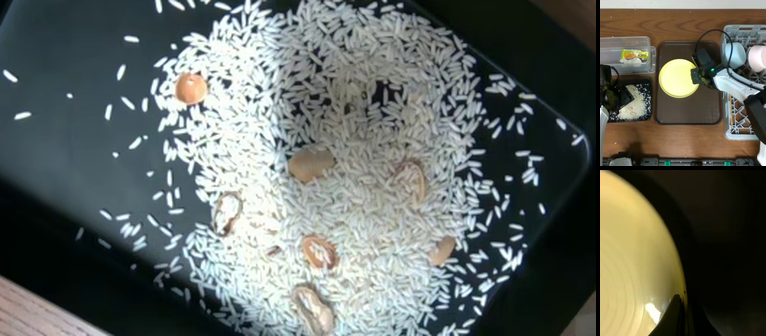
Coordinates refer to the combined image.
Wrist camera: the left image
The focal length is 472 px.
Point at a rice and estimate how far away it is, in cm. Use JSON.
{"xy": [347, 203], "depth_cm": 21.0}
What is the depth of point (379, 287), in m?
0.220
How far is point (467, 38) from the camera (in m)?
0.199
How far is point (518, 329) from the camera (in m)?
0.214
